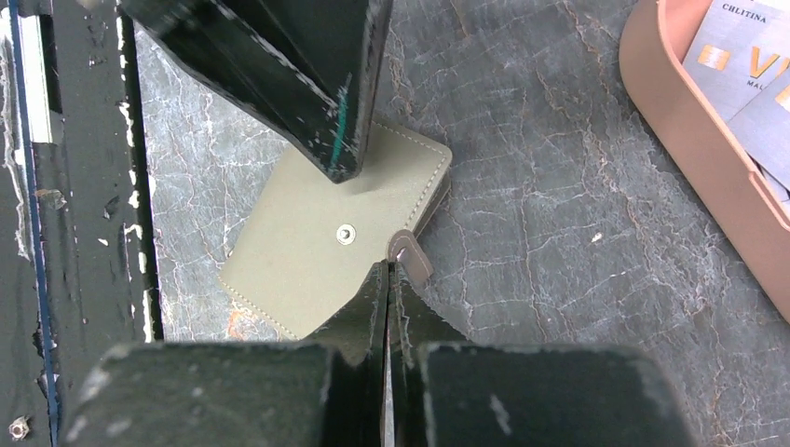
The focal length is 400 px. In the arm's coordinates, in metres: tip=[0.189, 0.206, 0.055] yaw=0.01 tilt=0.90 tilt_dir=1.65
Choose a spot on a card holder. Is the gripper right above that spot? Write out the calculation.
Card holder: pixel (324, 227)
Going straight down, the gripper lands at: (398, 259)
Error right in the image: about -0.031 m
Error up in the image: about 0.015 m
Image right, in the arm's axes = (cos(yaw), sin(yaw)) = (cos(0.01), sin(0.01)) = (1.000, 0.010)
Image up, in the arm's axes = (-sin(yaw), cos(yaw)) = (-0.010, 1.000)
Move = error right * image right + error up * image up = -0.031 * (1.000, 0.010) + 0.015 * (-0.010, 1.000) = (-0.031, 0.015) m
Goal = tip + move = (0.189, 0.206) + (-0.031, 0.015) = (0.158, 0.221) m
Distance to move = sqrt((-0.031)^2 + 0.015^2) = 0.034 m
Lined up (within 0.02 m)? 0.034 >= 0.02, so no
